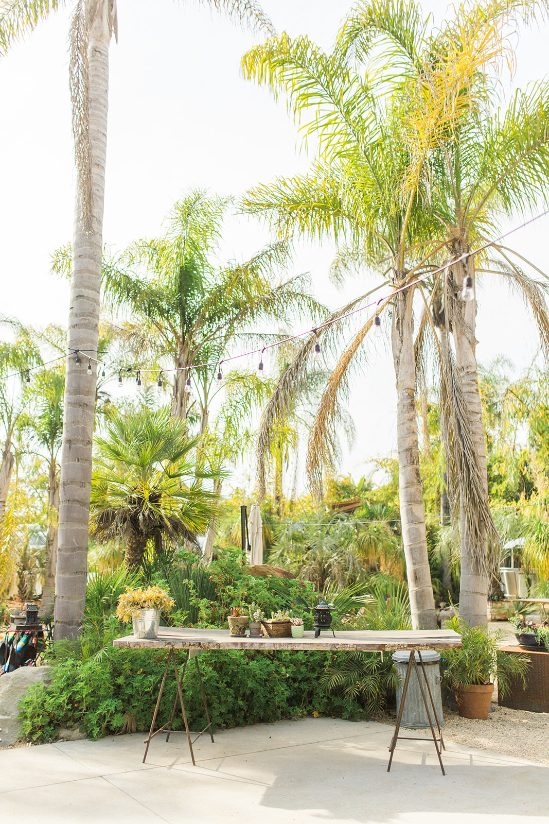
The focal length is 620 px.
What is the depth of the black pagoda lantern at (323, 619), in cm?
484.8
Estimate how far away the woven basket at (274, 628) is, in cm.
466.8
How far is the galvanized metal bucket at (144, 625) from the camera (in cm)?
459.0
